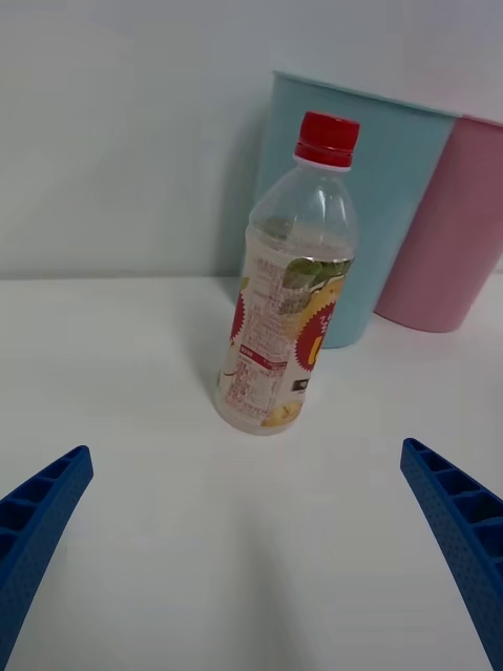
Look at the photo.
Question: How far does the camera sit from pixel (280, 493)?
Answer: Pixel (280, 493) sits about 25.9 cm away.

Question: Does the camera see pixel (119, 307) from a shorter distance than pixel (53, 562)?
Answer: nope

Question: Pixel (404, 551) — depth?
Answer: Roughly 23.6 cm.

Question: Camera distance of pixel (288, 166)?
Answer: Pixel (288, 166) sits about 33.8 cm away.

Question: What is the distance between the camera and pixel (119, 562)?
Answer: Depth: 20.3 cm.

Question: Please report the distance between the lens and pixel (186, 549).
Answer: Somewhere near 21.5 cm.

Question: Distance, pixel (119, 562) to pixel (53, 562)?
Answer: My estimate is 3.1 cm.

